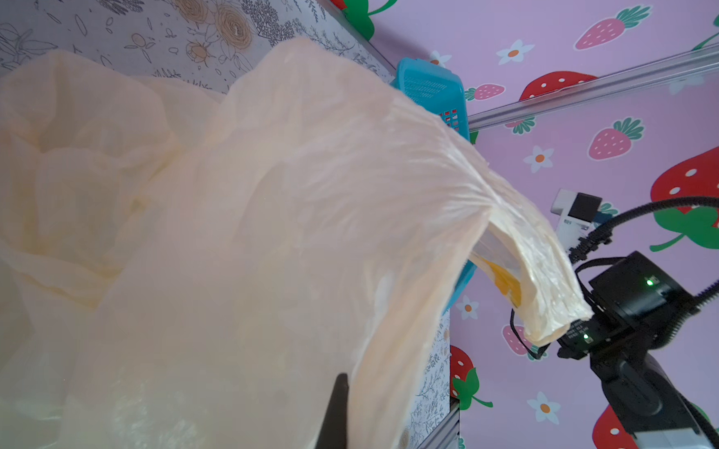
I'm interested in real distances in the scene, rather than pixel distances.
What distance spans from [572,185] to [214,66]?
74.5cm

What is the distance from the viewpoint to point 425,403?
0.605m

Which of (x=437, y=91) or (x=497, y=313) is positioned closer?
(x=437, y=91)

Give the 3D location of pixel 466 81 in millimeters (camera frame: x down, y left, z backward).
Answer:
(-304, -243, -638)

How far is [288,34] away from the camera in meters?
0.349

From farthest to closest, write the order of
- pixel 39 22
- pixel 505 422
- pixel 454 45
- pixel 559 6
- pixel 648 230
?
pixel 505 422 > pixel 648 230 > pixel 454 45 > pixel 559 6 > pixel 39 22

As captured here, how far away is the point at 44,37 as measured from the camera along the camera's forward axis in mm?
185

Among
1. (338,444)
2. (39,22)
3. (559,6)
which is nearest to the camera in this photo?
(338,444)

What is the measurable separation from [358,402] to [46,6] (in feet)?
1.010

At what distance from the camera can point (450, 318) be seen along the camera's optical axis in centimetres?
79.6

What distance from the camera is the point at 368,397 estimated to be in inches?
3.05

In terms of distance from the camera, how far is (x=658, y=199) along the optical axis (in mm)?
564

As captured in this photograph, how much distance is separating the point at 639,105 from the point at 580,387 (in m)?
0.575

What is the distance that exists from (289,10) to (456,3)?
0.271m

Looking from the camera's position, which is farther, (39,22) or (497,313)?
(497,313)

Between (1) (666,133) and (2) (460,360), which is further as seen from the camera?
(2) (460,360)

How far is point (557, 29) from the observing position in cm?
49.8

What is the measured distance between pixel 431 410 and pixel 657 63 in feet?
2.683

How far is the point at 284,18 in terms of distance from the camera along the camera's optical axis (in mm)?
345

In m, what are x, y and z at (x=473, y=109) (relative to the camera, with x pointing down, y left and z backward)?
(-0.287, -0.306, -0.751)

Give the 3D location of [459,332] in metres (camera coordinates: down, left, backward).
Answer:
(0.286, -0.281, -0.777)

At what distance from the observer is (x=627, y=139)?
1.976 ft

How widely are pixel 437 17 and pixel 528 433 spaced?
857 millimetres
